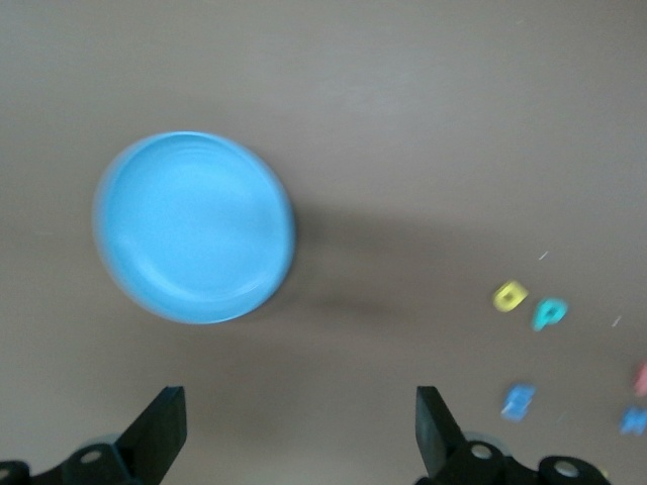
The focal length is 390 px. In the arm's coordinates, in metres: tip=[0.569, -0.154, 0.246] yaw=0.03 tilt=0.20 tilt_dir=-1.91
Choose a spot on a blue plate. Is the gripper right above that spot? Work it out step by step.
Blue plate: pixel (194, 222)
Spot straight below the gripper: (334, 240)
Offset right in the image ≈ -0.144 m
Offset up in the image ≈ 0.021 m
Image right, in the arm's axes = (cos(yaw), sin(yaw)) = (cos(0.03), sin(0.03)) = (1.000, 0.030)
Image up, in the arm's axes = (-sin(yaw), cos(yaw)) = (-0.030, 1.000)
Move = offset right × image right + offset up × image up = -0.144 × (1.000, 0.030) + 0.021 × (-0.030, 1.000) = (-0.145, 0.017) m
Goal = tip + move = (0.569, -0.154) + (-0.145, 0.017) = (0.424, -0.137) m
Distance to move = √((-0.145)² + 0.017²) = 0.146 m
Lined up (within 0.02 m)? 0.146 ≥ 0.02, so no
